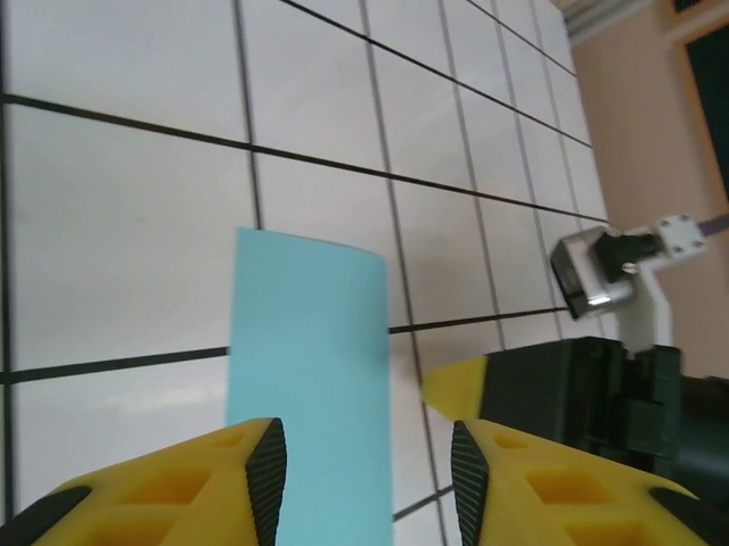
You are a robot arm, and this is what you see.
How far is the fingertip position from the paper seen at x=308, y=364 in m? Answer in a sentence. I'd put it at 0.134 meters.
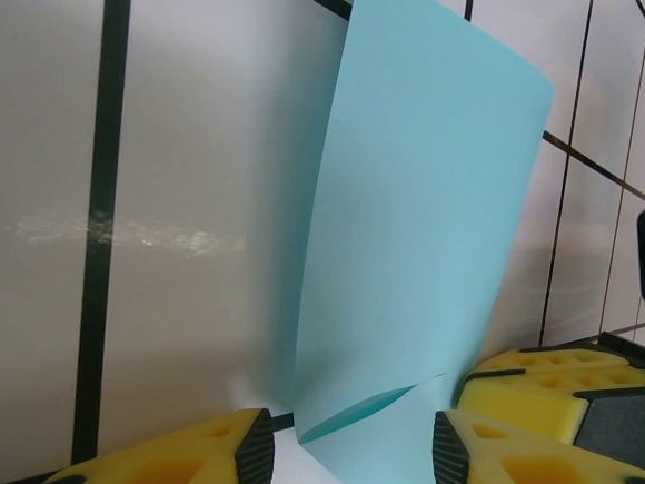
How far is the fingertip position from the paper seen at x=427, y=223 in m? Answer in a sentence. I'd put it at 0.065 meters.
